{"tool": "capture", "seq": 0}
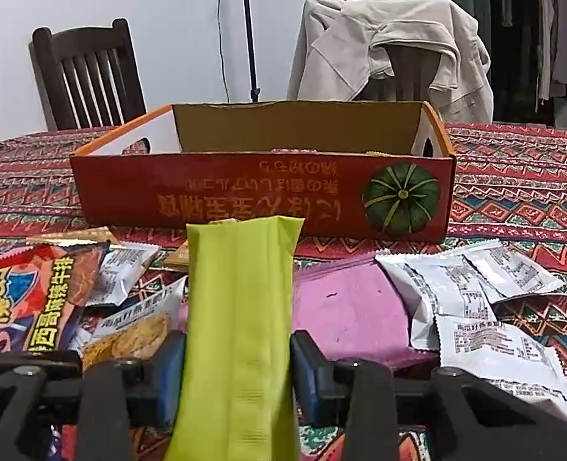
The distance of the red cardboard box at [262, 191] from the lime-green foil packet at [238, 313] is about 21.7 cm.
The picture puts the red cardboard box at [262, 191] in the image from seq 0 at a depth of 34.8 cm.
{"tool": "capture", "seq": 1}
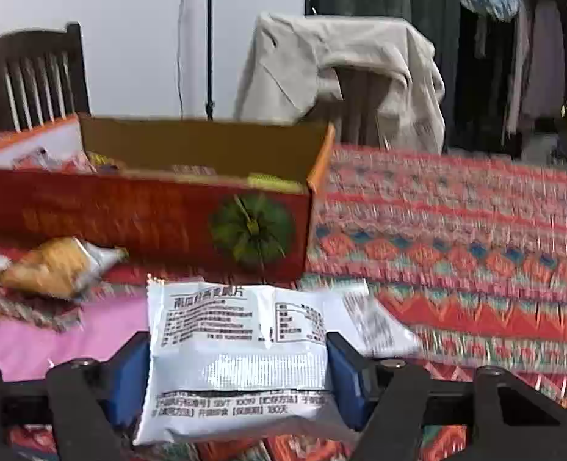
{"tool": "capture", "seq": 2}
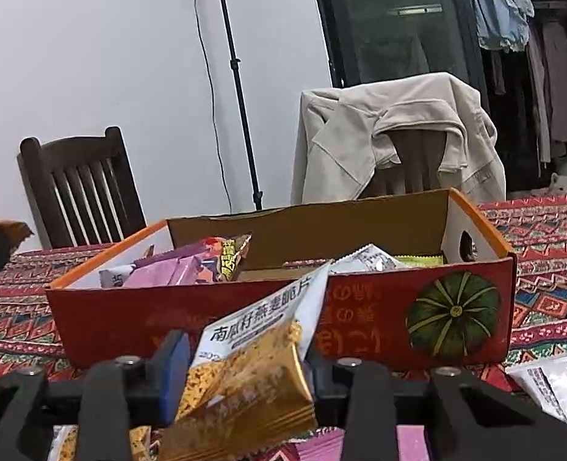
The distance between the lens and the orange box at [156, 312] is 28.7 cm.
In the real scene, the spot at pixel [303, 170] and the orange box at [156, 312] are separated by 97.2 cm, point to point.
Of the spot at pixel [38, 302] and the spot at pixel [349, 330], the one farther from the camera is the spot at pixel [38, 302].
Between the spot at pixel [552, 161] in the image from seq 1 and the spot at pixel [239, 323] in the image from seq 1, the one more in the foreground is the spot at pixel [239, 323] in the image from seq 1.
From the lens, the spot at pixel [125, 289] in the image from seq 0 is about 28.5 cm away.
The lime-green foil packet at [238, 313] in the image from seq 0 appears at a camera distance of 13.9 cm.
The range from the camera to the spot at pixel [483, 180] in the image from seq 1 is 57.8 cm.
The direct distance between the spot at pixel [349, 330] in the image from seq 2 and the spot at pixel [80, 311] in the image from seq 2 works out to 19.0 cm.
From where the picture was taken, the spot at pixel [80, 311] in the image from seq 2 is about 30.2 cm away.
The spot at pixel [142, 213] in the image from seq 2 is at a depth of 124.6 cm.
